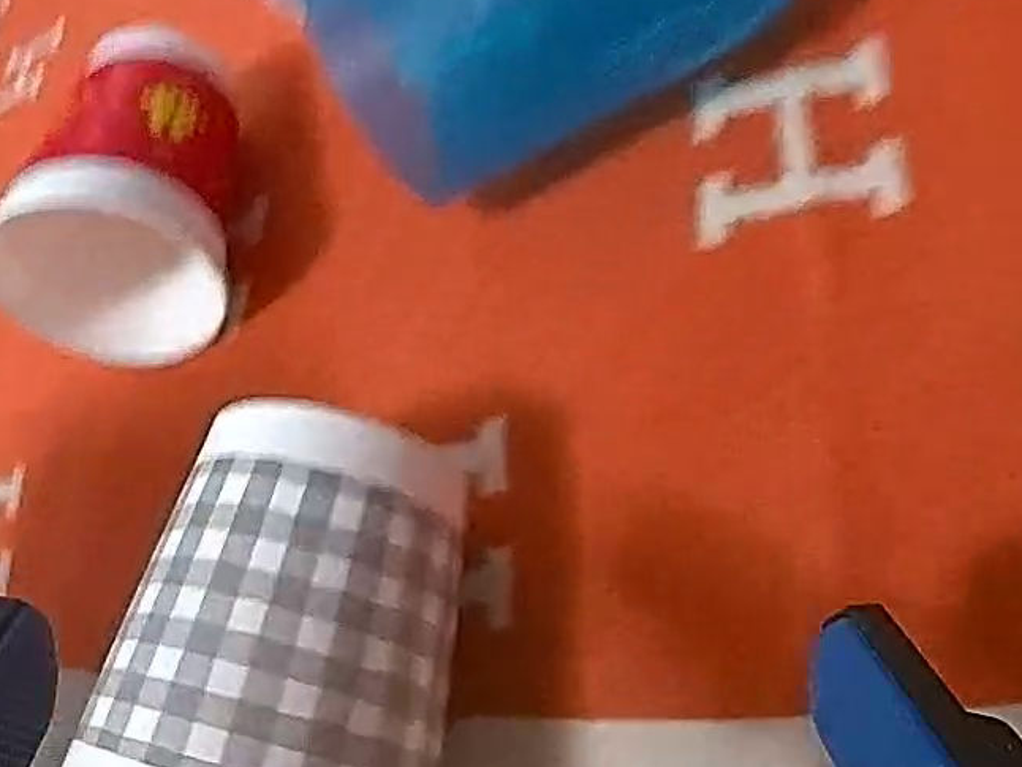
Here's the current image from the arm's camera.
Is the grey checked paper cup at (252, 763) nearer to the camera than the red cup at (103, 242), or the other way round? For the red cup at (103, 242) versus the grey checked paper cup at (252, 763), closer to the camera is the grey checked paper cup.
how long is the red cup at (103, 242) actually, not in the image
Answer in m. Measured end to end, the red cup at (103, 242) is approximately 0.094 m.
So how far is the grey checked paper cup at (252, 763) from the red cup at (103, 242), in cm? The estimated distance from the red cup at (103, 242) to the grey checked paper cup at (252, 763) is 16.0 cm.
